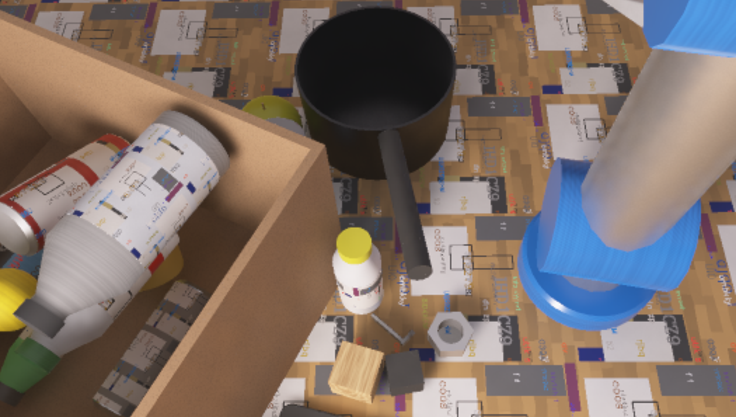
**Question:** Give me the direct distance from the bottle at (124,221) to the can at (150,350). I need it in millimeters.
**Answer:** roughly 172 millimeters

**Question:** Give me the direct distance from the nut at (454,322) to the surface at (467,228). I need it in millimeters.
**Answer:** roughly 113 millimeters

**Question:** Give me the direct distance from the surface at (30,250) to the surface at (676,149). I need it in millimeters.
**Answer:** roughly 490 millimeters

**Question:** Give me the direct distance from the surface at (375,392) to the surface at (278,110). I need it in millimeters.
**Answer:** roughly 311 millimeters

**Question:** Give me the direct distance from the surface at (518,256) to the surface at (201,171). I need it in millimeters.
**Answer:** roughly 335 millimeters

